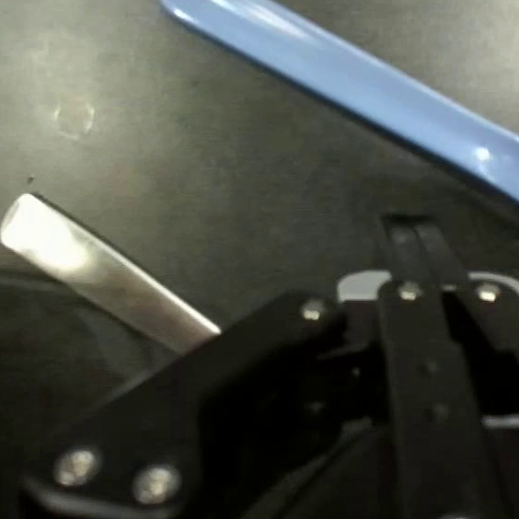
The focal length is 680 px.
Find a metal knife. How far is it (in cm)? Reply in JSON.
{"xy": [105, 271], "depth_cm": 20.3}
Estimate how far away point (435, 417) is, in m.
0.09
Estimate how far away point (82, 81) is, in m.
0.21
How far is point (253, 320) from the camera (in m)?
0.12
